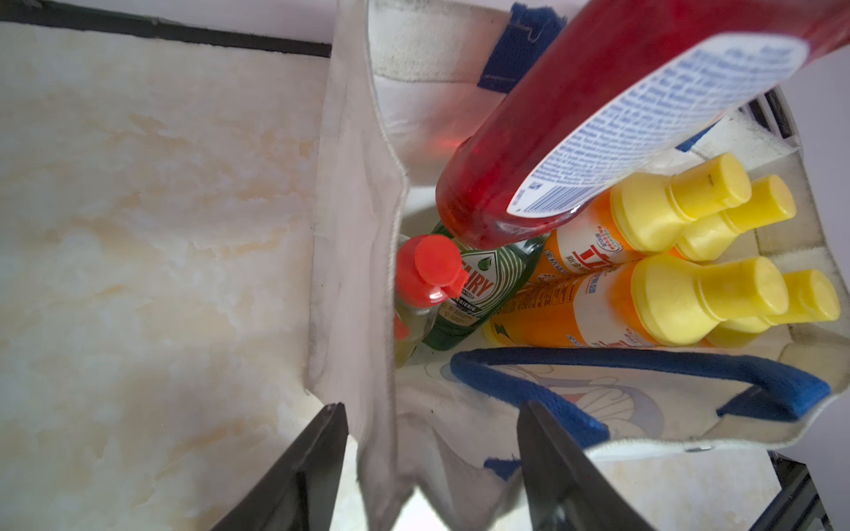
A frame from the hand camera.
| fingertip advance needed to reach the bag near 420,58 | 0.08 m |
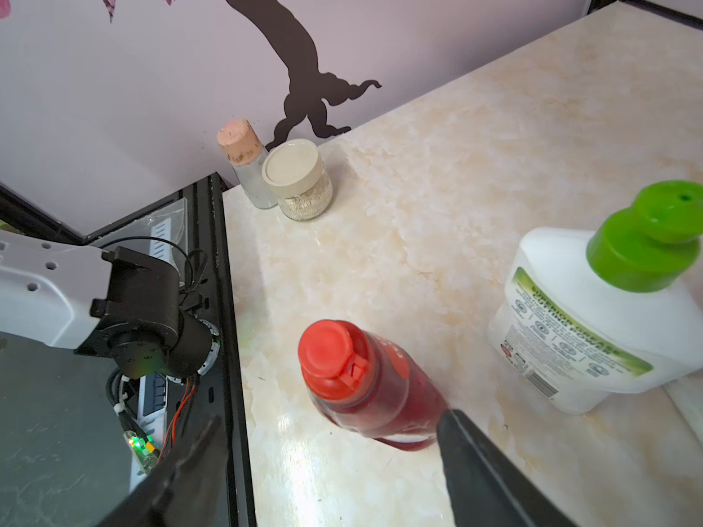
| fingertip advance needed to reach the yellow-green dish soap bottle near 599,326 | 0.06 m |
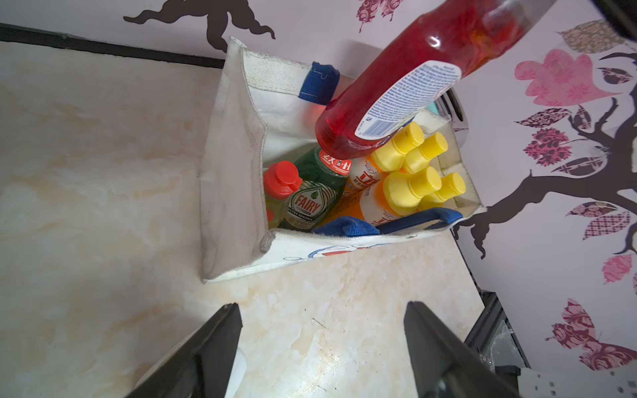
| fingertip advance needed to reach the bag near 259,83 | 0.14 m |
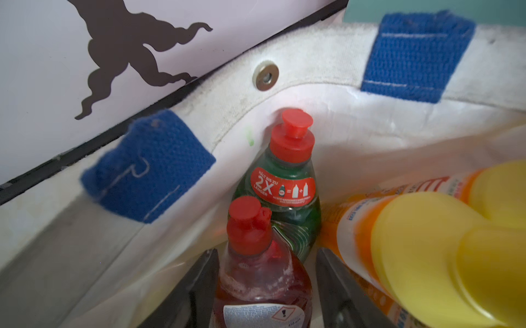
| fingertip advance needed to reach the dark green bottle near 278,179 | 0.05 m |
